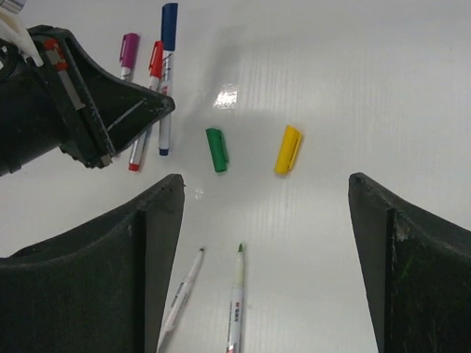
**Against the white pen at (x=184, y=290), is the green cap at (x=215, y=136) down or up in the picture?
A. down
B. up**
B.

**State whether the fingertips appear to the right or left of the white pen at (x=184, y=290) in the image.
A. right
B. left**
A.

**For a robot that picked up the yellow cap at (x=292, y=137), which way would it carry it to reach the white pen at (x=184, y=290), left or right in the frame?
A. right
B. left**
B.

